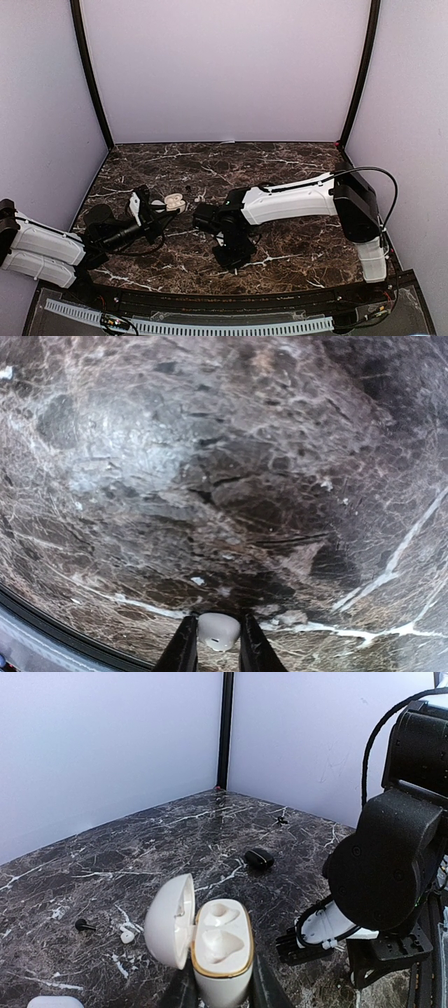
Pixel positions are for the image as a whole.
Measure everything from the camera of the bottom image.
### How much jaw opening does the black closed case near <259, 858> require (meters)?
0.055 m

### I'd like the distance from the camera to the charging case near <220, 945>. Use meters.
0.084 m

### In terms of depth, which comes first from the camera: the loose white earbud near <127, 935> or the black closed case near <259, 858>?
the loose white earbud

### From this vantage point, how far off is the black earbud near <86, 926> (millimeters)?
273 mm

